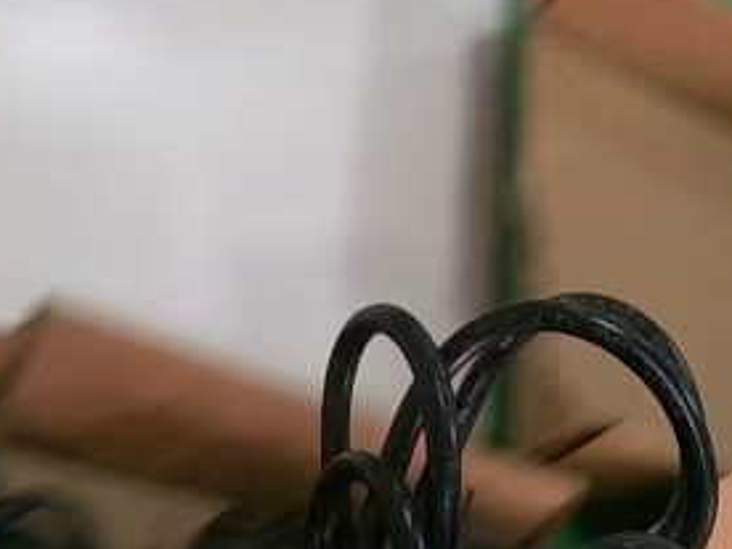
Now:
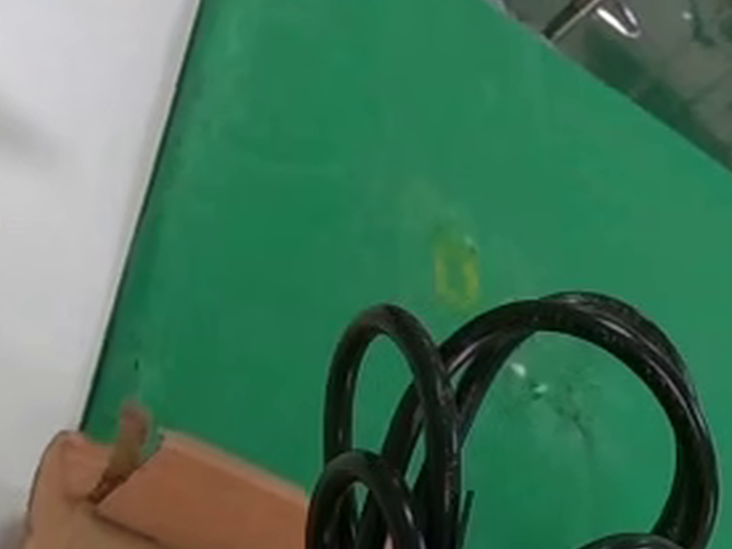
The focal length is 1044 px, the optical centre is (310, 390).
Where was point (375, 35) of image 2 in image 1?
out of view
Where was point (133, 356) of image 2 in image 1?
out of view
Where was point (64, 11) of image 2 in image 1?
out of view
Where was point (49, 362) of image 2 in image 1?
out of view
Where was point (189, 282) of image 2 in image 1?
out of view
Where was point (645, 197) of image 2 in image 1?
out of view
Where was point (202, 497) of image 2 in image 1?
out of view
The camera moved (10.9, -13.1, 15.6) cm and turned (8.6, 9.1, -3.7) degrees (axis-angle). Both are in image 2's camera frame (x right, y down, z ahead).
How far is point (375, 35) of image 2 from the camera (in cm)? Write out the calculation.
Match in image 1: out of view, so can't triangulate
Depth by eye ≈ 63.6 cm
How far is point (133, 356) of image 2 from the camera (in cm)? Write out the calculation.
Match in image 1: out of view, so can't triangulate
Depth by eye ≈ 40.5 cm
